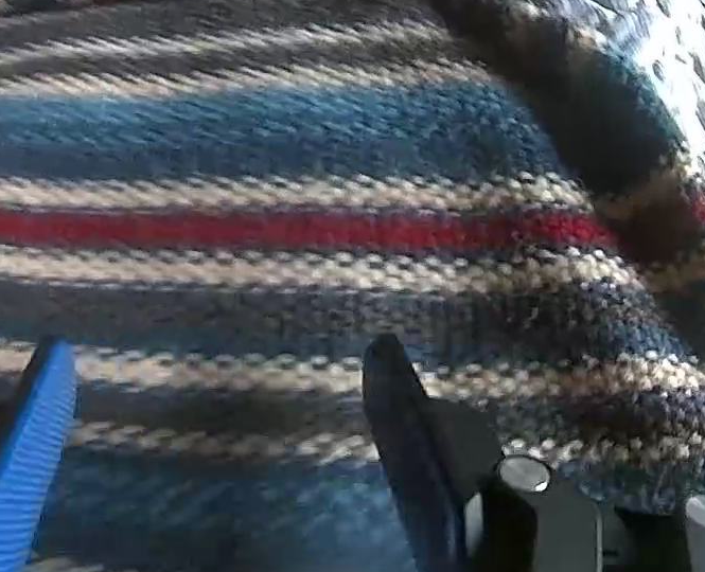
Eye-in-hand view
1. Depth reading at the spot at 498,398 (metres)?
I'd say 0.139 m.
2. Please report the distance between the lens and the spot at 587,392. Give it in metres.
0.139 m or so.
3. Say the depth of the spot at 208,265. Give it in metres.
Around 0.148 m.
4. Let me know the depth of the spot at 568,162. Give it in metres.
I'd say 0.166 m.
